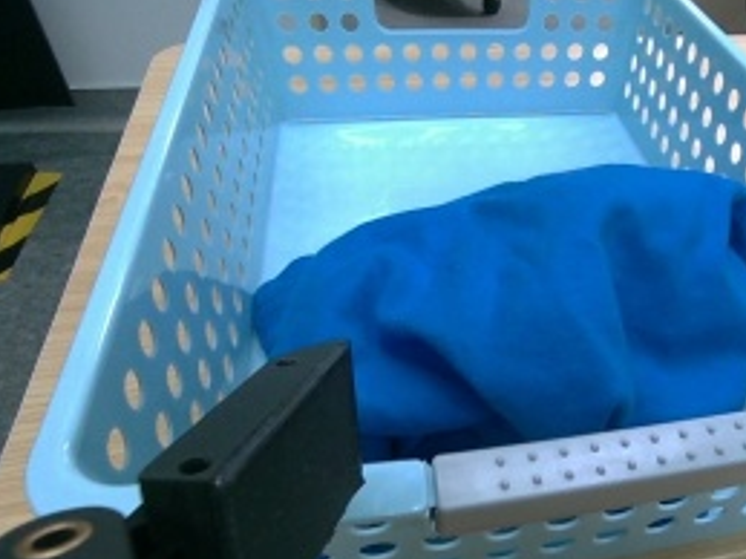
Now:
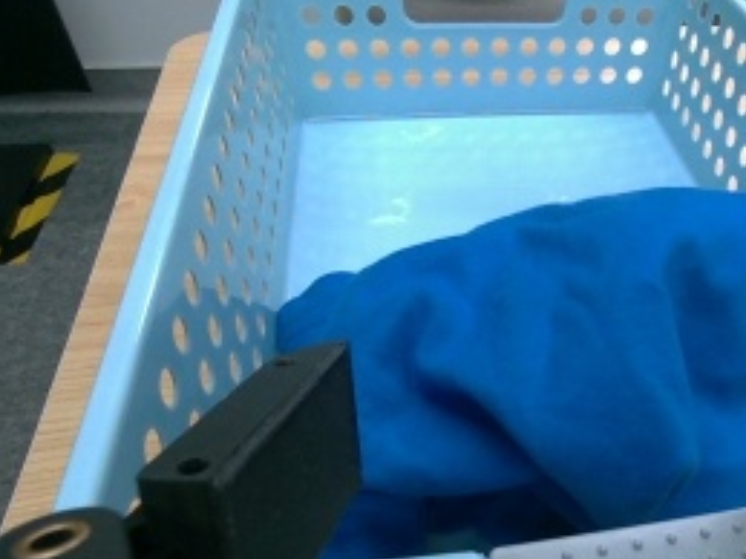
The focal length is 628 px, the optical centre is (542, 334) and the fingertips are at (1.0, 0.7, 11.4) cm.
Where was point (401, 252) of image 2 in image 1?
[364, 225]
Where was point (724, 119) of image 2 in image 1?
[678, 115]
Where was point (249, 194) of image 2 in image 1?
[226, 182]
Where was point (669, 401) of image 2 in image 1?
[603, 344]
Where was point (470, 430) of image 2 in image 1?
[425, 374]
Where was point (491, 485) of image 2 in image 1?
[445, 425]
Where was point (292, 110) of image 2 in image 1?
[269, 111]
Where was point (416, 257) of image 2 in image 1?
[378, 229]
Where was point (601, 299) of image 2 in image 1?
[546, 260]
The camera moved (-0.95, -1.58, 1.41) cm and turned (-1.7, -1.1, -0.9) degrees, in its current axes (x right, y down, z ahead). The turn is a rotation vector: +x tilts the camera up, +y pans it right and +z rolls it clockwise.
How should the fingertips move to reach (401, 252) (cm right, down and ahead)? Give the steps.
Match in image 1: (364, 225)
Lens distortion: small
Corrected for the turn = (364, 225) rotated by (1.7, 1.1, 0.9) degrees = (378, 204)
Shift in y = 204 - 252 = -48 px
Pixels from centre = 204 - 334 = -130 px
Depth = (focal length * move down - pixels from centre * move ahead) / shift = (628 * (-1.58) - (-130) * 1.41) / (-48) = (-992.24 - (-183.3)) / (-48) = -808.94 / (-48) = 16.9 cm
Right of the camera = (x - centre x) * depth / focal length = (401 - 542) * 16.9 / 628 = -3.8 cm
Down from the camera = (y - centre y) * depth / focal length = (252 - 334) * 16.9 / 628 = -2.2 cm
Offset = (right, down, depth) - fingertips = (-3.8, -2.2, 16.9) - (1.0, 0.7, 11.4) = (-4.8, -2.9, 5.5) cm
Would closing now pinch that exact spot? no
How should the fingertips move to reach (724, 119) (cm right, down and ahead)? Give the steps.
Match in image 1: (678, 115)
Lens distortion: small
Corrected for the turn = (678, 115) rotated by (1.7, 1.1, 0.9) degrees = (696, 95)
Shift in x = 696 - 724 = -28 px
Pixels from centre = 696 - 542 = 154 px
Depth = (focal length * move right - pixels from centre * move ahead) / shift = (628 * (-0.95) - 154 * 1.41) / (-28) = (-596.6 - 217.14) / (-28) = -813.74 / (-28) = 29.1 cm
Right of the camera = (x - centre x) * depth / focal length = (724 - 542) * 29.1 / 628 = 8.4 cm
Down from the camera = (y - centre y) * depth / focal length = (119 - 334) * 29.1 / 628 = -10.0 cm
Offset = (right, down, depth) - fingertips = (8.4, -10.0, 29.1) - (1.0, 0.7, 11.4) = (7.4, -10.7, 17.7) cm
Would closing now pinch that exact spot? no
